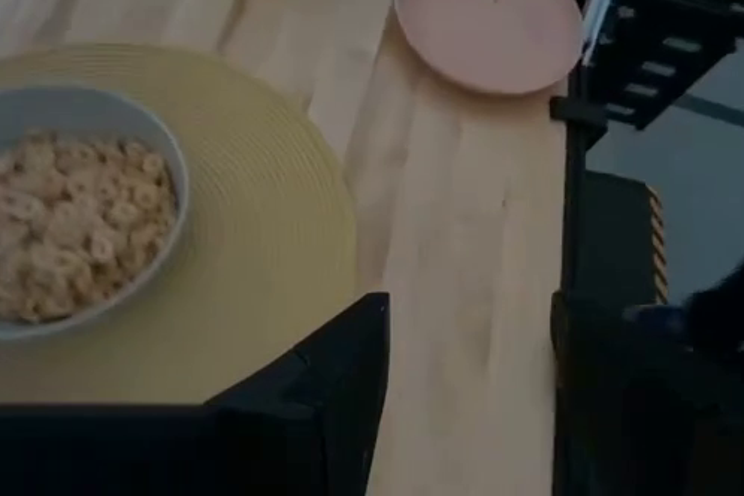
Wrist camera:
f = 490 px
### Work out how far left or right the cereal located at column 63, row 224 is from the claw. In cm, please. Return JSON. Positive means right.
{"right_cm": -23.8}

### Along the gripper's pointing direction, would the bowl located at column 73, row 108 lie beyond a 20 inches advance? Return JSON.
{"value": false}

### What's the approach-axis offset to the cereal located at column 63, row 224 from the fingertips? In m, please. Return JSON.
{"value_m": 0.180}

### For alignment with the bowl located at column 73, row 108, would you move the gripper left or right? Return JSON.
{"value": "left"}

